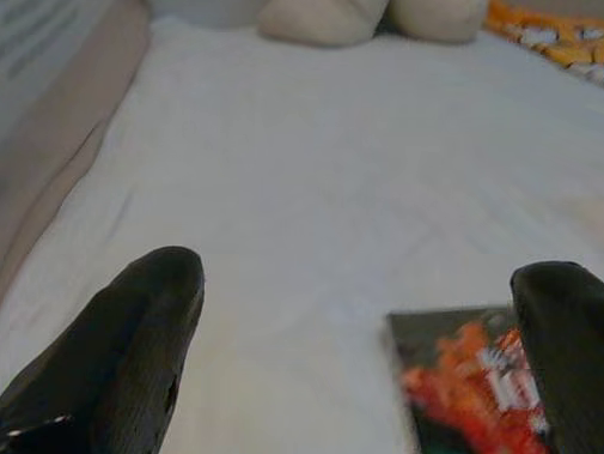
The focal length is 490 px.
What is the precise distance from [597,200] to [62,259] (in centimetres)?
52.5

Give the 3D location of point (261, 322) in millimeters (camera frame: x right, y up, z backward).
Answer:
(-28, -67, -340)

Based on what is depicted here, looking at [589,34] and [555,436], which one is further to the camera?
[589,34]

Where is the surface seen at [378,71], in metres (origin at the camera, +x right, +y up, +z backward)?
(0.135, 0.272, -0.862)

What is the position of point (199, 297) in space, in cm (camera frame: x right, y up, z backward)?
(-2.2, -1.5, -10.3)

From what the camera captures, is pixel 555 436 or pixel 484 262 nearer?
pixel 555 436

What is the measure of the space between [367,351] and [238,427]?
9.8 centimetres

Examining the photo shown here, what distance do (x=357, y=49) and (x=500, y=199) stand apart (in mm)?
567

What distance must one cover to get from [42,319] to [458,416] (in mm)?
274

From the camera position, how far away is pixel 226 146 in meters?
0.584

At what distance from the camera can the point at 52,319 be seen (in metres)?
0.334

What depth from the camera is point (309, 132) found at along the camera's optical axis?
0.634 meters

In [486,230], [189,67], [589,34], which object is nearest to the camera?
[486,230]

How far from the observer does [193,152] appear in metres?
0.567

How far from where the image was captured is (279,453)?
25.9 centimetres

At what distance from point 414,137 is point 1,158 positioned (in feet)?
1.500

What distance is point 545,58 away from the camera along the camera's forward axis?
1003 millimetres

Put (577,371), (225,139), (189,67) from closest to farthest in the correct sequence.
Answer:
(577,371)
(225,139)
(189,67)

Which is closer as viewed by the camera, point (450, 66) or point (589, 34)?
point (450, 66)

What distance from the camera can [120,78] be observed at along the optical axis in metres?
0.738

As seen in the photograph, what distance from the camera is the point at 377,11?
1025mm

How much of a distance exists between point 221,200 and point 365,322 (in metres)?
0.206

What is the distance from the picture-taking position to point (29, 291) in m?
0.356
